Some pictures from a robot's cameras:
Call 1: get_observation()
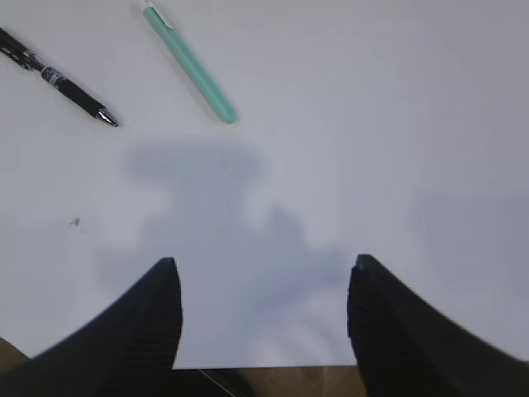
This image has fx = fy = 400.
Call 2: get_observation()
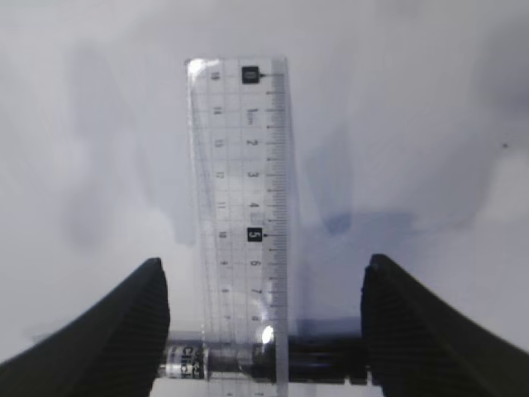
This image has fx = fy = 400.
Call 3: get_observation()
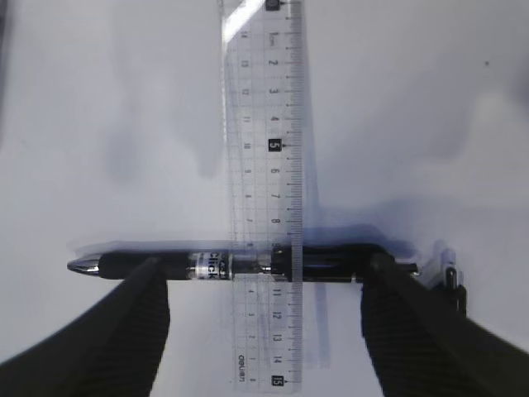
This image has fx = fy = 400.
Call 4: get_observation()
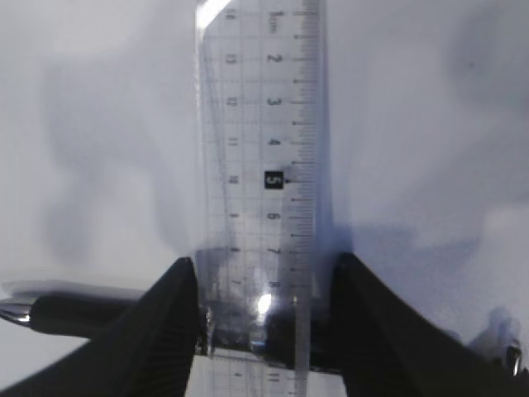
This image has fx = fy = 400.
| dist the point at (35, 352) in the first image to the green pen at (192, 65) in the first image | 224 millimeters |
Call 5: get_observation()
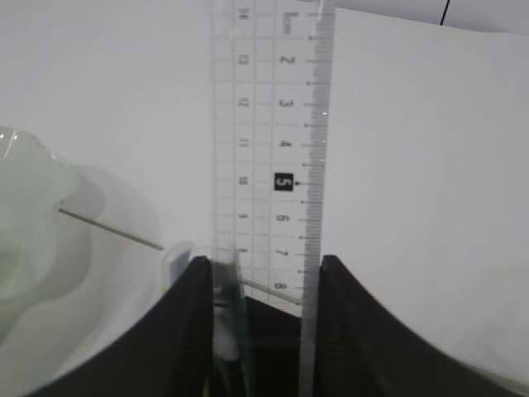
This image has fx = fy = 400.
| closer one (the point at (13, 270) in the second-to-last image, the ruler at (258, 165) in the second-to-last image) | the ruler at (258, 165) in the second-to-last image |
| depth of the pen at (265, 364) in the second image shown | 146 millimeters |
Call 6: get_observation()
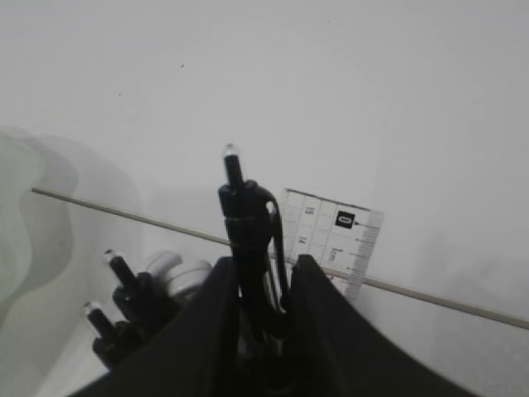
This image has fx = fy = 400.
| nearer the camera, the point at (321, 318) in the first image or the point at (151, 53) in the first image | the point at (321, 318) in the first image |
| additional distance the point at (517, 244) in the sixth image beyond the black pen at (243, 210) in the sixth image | 150 millimeters |
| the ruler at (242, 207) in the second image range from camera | 133 millimeters |
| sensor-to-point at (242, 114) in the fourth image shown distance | 103 millimeters |
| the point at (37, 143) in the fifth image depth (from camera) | 291 millimeters |
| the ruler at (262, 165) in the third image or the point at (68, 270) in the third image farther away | the point at (68, 270) in the third image |
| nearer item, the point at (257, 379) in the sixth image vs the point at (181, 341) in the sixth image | the point at (181, 341) in the sixth image |
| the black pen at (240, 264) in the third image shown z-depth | 171 millimeters |
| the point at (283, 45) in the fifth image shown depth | 95 millimeters |
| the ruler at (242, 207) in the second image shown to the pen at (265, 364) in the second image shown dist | 59 millimeters |
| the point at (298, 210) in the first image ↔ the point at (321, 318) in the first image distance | 74 millimeters |
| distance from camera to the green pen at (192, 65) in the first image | 308 millimeters |
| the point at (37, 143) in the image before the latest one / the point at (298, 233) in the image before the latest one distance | 254 millimeters |
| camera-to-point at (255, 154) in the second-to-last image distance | 103 millimeters |
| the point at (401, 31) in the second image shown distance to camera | 113 millimeters |
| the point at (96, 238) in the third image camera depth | 181 millimeters |
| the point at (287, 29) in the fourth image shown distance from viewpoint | 95 millimeters |
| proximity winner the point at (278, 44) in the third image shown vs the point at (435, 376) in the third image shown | the point at (435, 376) in the third image shown |
